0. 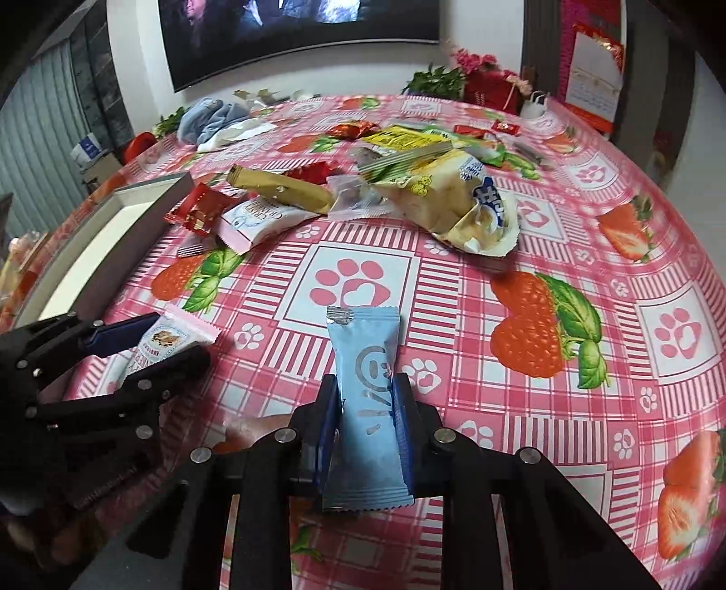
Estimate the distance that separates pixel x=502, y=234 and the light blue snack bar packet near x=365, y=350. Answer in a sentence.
My estimate is 0.124 metres.

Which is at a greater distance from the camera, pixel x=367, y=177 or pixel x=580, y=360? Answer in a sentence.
That's pixel x=367, y=177.

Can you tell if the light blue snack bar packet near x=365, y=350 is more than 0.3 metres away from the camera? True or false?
False.

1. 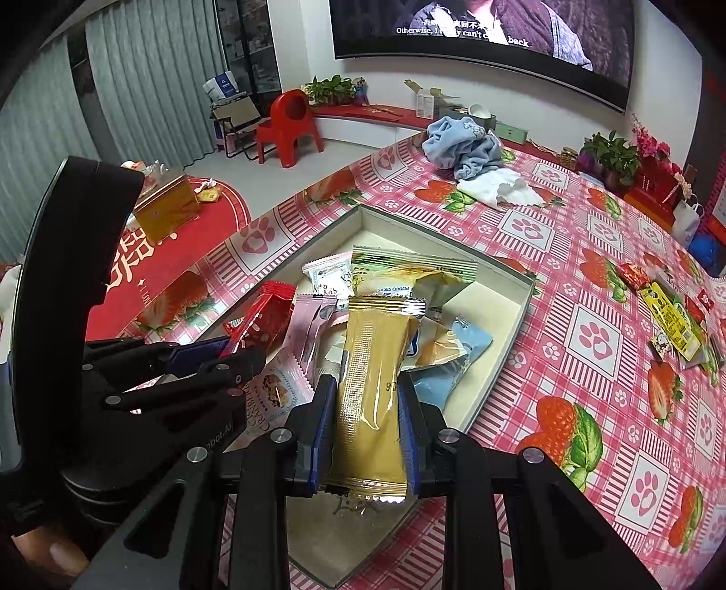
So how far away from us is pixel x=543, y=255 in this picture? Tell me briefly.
0.288 metres from the camera.

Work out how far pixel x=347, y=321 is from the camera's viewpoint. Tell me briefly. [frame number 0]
0.136 metres or so.

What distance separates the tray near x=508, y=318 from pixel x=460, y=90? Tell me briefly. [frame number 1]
1.685 metres

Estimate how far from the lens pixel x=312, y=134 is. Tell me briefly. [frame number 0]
Around 0.354 metres.

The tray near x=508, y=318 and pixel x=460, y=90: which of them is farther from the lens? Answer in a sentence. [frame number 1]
It would be pixel x=460, y=90.

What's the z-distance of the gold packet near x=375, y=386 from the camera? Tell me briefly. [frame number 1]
Somewhere near 0.113 metres.

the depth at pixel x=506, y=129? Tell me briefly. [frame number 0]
Roughly 0.342 metres from the viewpoint.

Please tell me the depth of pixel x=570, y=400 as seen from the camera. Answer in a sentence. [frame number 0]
Its depth is about 0.114 metres.

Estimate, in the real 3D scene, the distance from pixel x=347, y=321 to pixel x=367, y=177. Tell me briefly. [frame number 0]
Close to 0.093 metres.

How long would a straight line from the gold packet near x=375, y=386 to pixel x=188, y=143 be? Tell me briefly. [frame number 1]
Approximately 3.171 metres.

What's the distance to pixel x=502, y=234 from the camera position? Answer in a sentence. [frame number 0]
Its depth is about 0.169 metres.

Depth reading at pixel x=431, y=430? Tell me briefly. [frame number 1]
0.082 metres from the camera.

